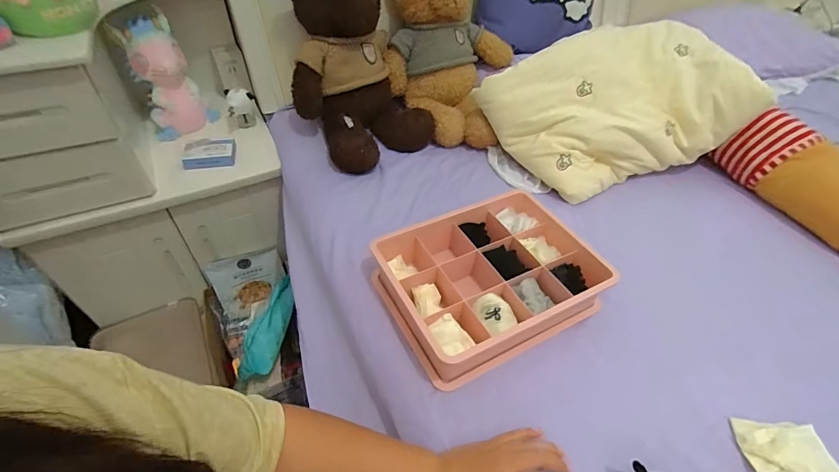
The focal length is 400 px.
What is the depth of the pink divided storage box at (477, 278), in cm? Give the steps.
Edges: (403, 337), (581, 241)
Real size ~ 30.2 cm
Size in pixels = sqrt((581 - 403)**2 + (337 - 241)**2) = 202 px
Depth = focal length * real size / size in pixels = 400 * 30.2 / 202 = 59.8 cm
